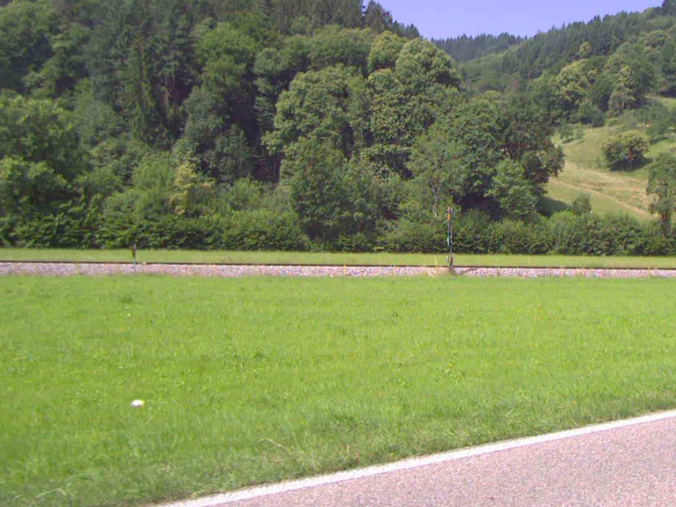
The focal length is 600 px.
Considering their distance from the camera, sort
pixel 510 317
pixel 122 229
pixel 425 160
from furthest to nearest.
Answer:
pixel 425 160
pixel 122 229
pixel 510 317

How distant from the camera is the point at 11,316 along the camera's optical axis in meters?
17.3

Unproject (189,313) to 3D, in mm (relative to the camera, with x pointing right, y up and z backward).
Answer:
(-4259, -1692, -18065)

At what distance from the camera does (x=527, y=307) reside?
20755 millimetres

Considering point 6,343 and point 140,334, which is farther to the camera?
point 140,334

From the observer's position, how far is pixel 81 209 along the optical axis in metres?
74.0

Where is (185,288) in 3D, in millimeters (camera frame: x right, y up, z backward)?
(-6786, -1510, -28102)

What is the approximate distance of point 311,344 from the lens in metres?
13.2

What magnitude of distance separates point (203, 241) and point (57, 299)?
5229 cm

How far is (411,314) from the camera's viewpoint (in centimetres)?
1808

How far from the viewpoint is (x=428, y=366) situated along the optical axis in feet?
35.5

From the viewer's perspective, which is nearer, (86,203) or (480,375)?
(480,375)

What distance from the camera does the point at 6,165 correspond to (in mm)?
68397

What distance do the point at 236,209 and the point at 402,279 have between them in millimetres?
45084

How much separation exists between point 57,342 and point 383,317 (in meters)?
8.51

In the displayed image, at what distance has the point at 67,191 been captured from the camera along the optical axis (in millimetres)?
77767

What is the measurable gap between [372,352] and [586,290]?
19292 millimetres

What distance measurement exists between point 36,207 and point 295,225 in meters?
28.9

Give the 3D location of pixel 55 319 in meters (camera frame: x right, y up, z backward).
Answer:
(-7.37, -1.69, -16.74)

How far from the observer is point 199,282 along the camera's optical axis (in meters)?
31.2

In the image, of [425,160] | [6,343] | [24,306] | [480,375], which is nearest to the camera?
[480,375]

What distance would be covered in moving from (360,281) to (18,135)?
55.0 metres

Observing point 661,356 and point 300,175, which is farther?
point 300,175
